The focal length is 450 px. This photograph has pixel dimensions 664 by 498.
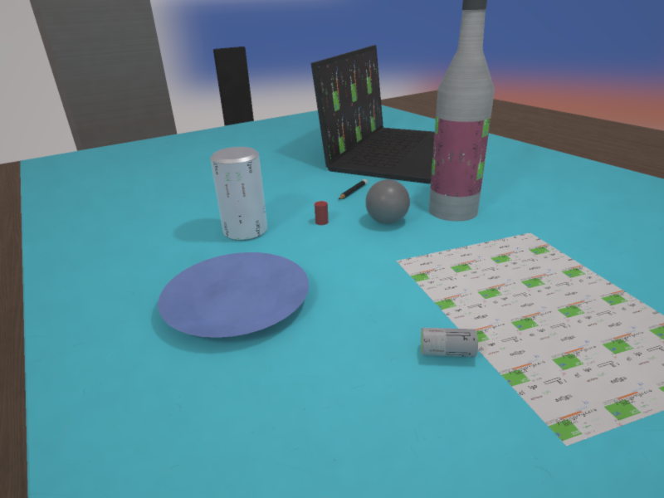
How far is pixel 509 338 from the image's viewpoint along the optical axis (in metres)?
0.453

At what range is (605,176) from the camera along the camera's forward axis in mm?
828

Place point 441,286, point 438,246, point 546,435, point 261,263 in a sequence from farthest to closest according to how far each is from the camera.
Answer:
point 438,246 → point 261,263 → point 441,286 → point 546,435

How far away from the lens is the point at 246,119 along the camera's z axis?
2.656m

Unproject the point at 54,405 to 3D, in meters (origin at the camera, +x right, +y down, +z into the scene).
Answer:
(-0.244, 0.138, 0.398)

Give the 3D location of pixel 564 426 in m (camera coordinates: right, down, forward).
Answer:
(0.185, 0.141, 0.360)

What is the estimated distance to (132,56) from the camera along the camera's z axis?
1302mm

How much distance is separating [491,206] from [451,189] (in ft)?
0.352

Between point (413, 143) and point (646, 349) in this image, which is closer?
point (646, 349)

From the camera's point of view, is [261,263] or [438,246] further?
[438,246]

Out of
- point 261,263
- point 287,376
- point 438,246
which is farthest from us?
point 438,246

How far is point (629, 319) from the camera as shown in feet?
1.548

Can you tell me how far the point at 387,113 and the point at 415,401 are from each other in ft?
3.555

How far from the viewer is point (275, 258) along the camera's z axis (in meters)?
0.578

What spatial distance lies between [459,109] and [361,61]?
0.454 metres

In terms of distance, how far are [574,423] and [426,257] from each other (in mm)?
276

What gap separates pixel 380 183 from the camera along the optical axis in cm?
65.9

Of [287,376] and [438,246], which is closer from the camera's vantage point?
[287,376]

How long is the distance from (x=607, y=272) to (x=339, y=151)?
0.548 metres

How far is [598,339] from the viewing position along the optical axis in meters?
0.446

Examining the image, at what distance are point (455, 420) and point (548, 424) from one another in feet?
0.239

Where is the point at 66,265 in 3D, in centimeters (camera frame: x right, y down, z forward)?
(-36.0, 2.2, 61.3)

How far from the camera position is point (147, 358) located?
44.5 centimetres
